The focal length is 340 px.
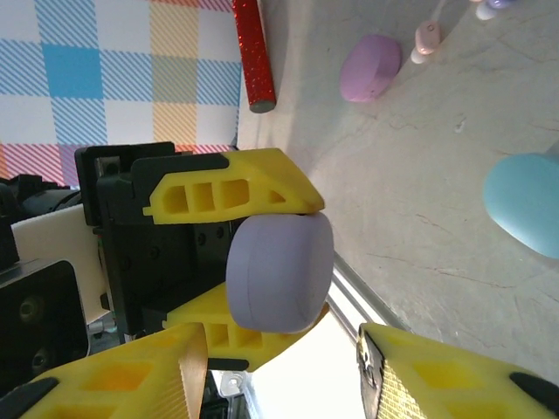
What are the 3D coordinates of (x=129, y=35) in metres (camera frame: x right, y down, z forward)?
(-0.263, -0.316, 0.613)

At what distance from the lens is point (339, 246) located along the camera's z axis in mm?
374

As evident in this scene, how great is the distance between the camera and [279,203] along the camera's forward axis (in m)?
0.120

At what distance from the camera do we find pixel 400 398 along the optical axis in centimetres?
6.4

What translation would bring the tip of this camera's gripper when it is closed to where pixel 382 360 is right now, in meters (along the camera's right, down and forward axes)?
(0.022, -0.003, -0.019)

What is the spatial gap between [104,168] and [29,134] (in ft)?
2.035

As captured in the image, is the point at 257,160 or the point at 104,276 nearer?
the point at 257,160

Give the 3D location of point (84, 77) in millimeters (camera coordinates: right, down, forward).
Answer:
(-346, -242, 617)

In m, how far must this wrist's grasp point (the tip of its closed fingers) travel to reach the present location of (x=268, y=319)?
0.017

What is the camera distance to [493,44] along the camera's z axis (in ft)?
0.659

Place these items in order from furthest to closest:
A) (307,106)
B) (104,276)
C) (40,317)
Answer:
(307,106) > (104,276) > (40,317)

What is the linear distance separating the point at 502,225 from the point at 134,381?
0.186 m

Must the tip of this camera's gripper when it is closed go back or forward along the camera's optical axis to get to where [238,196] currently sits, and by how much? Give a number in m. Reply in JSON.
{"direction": "forward", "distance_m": 0.034}

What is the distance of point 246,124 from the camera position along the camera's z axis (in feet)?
2.136

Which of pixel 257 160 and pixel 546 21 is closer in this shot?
pixel 257 160

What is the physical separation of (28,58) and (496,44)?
685 millimetres

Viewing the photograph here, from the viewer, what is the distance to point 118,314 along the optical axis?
0.151 meters

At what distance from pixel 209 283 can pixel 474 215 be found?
0.172 metres

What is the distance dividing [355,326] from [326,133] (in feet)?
0.692

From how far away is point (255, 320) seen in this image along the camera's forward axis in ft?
0.366

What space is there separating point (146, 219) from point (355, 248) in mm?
252

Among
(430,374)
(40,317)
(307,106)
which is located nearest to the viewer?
(430,374)

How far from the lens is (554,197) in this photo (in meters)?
0.156

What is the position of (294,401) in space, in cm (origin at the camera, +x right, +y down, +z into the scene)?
(3.0, 29.0, 51.9)

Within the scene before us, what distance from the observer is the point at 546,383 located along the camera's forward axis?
0.197 ft

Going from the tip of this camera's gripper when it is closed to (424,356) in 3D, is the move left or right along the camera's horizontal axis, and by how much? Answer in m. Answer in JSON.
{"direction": "right", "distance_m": 0.029}
